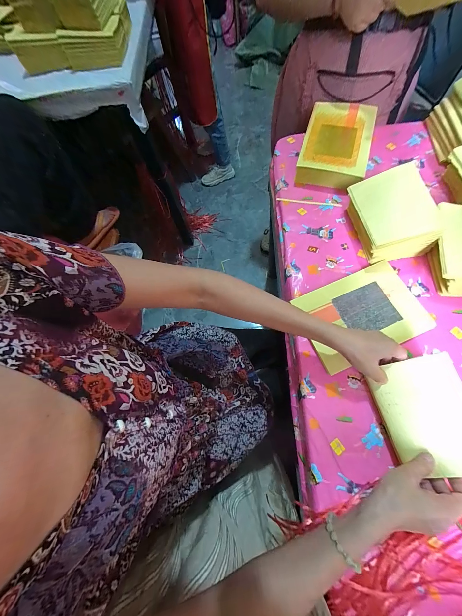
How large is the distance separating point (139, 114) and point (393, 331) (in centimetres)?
102.0

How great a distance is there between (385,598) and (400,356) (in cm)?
32.6

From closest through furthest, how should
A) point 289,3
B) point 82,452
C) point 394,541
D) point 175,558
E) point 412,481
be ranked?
point 82,452
point 412,481
point 394,541
point 175,558
point 289,3

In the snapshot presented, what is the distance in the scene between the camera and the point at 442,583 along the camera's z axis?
31.1cm

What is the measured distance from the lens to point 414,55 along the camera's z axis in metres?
0.527

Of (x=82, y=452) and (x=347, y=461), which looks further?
(x=347, y=461)

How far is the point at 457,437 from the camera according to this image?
1.051ft

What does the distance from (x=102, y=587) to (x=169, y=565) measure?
9.27 inches

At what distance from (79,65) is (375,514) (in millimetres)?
1386

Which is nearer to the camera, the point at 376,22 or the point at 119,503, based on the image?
the point at 119,503

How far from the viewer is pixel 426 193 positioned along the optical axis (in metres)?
0.417

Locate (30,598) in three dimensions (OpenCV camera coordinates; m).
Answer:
(-0.128, 0.185, 0.143)

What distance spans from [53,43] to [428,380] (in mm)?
1357

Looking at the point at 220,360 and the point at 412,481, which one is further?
the point at 220,360

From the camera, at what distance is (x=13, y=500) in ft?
0.436

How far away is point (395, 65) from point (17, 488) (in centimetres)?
96.5

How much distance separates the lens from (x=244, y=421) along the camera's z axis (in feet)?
1.774

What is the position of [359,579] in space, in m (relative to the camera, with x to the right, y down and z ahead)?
(0.177, 0.374, 0.306)

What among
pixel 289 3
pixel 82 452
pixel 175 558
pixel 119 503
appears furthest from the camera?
pixel 289 3

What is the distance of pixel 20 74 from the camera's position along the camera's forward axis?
761 mm

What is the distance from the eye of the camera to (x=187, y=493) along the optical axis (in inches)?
15.03

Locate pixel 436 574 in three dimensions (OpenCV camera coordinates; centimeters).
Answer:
(29.0, 37.5, 31.4)

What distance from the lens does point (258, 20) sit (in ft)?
5.354
